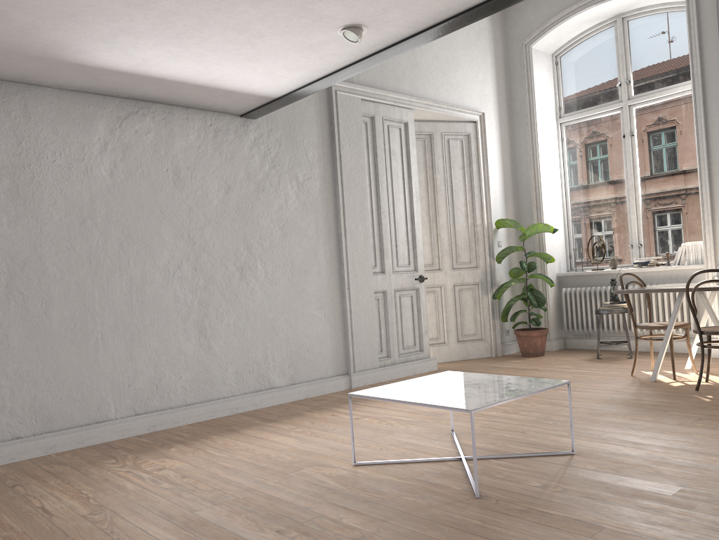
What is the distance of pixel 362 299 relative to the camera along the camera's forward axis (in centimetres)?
607

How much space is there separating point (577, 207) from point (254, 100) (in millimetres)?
4674

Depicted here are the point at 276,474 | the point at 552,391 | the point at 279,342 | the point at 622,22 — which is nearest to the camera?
the point at 276,474

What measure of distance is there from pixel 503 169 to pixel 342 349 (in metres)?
3.38

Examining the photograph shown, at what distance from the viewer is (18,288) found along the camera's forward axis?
13.3 ft

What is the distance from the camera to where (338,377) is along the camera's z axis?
5.78 meters

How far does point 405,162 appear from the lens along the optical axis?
6633 millimetres

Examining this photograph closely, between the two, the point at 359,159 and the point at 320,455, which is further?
the point at 359,159

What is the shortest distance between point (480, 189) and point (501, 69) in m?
1.65

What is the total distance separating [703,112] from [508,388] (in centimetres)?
456

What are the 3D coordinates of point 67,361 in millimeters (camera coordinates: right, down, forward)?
(-1991, 587, 4238)

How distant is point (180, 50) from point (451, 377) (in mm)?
2550

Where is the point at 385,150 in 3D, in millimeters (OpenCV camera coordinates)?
(264, -1287, 6406)

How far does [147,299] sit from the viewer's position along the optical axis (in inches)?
182

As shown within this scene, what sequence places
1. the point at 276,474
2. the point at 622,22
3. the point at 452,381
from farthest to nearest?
the point at 622,22, the point at 452,381, the point at 276,474

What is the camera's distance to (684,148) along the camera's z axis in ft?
22.5

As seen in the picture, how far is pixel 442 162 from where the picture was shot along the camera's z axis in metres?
7.28

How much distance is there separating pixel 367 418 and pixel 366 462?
3.75 feet

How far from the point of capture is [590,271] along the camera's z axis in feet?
24.5

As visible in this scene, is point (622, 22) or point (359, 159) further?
point (622, 22)

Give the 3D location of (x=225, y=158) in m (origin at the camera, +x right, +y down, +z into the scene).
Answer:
(-1.10, -0.96, 5.14)

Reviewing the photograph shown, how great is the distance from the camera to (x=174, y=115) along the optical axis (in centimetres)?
485

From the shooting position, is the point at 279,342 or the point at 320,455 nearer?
the point at 320,455
